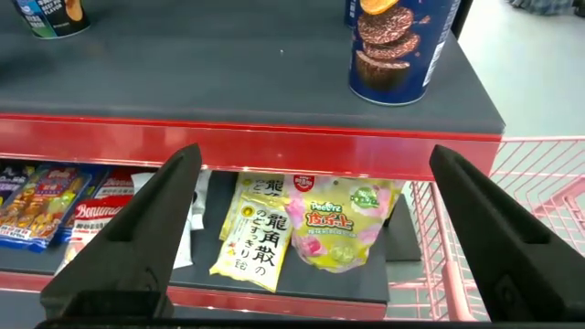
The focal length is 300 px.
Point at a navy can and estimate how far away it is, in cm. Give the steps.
Position in the image: (400, 35)
Edge pixels: (353, 45), (440, 54)
Span in the image = √((440 - 353)² + (54 - 45)²) = 87 px
Actual span ≈ 6.2 cm
Depth = focal length × actual span / span in the image = 300 × 6.2 / 87 = 21.4 cm
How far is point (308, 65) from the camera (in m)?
0.283
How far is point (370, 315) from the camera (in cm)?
55.7
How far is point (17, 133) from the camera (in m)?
0.252
